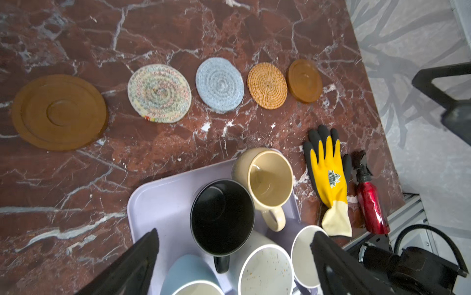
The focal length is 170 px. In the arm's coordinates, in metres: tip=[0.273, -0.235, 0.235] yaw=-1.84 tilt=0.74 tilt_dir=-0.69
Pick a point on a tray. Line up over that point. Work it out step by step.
Tray: at (157, 204)
Where the gripper would land: (190, 201)
Gap right in the picture ≈ -0.054 m
Gap up in the picture ≈ -0.001 m
Picture right, in the arm's axes = (cos(yaw), sin(yaw)) = (cos(-1.84), sin(-1.84)) = (-0.266, -0.964)
Picture up, in the arm's axes = (-sin(yaw), cos(yaw)) = (0.964, -0.266)
Move = gap right × picture right + gap up × picture up = -0.054 × (-0.266, -0.964) + (-0.001) × (0.964, -0.266) = (0.013, 0.052) m
Goal = tip + move = (0.273, -0.235) + (0.013, 0.052) = (0.286, -0.183) m
Distance to move = √(0.013² + 0.052²) = 0.054 m
Lined up to begin with (within 0.02 m)? 0.054 ≥ 0.02, so no
